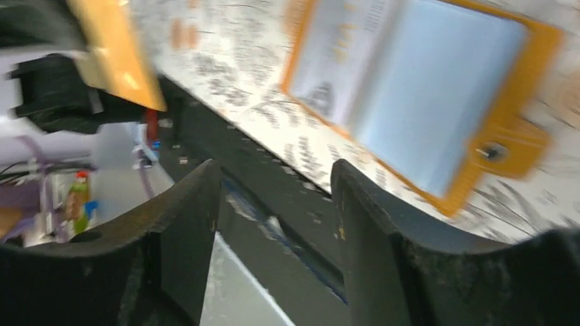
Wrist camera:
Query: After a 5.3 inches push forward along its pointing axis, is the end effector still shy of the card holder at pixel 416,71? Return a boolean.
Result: False
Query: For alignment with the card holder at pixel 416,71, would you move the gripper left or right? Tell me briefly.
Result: From what I can see, right.
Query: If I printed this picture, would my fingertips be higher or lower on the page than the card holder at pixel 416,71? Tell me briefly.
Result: In the picture, the fingertips appear lower than the card holder at pixel 416,71.
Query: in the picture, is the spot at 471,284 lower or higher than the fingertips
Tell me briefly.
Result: The spot at 471,284 is lower in the picture.
